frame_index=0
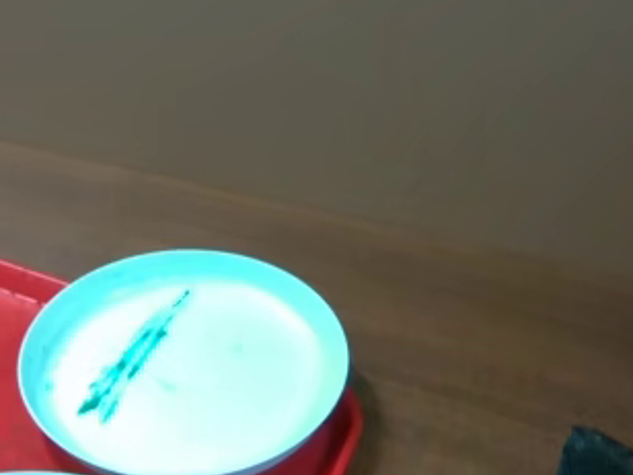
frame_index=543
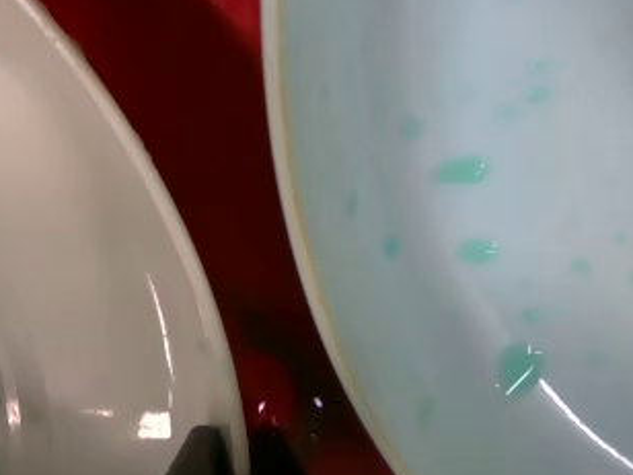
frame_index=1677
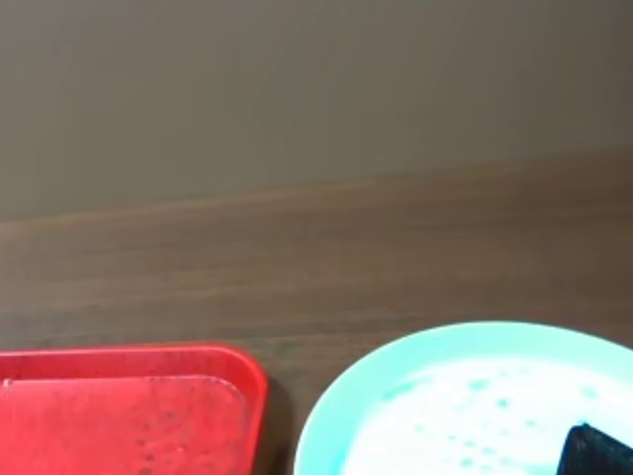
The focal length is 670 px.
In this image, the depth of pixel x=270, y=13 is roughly 22 in.
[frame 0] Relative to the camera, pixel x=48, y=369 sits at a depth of 15 in.
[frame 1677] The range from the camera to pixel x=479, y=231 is 20 in.
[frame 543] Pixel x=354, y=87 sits 3 in from the camera.
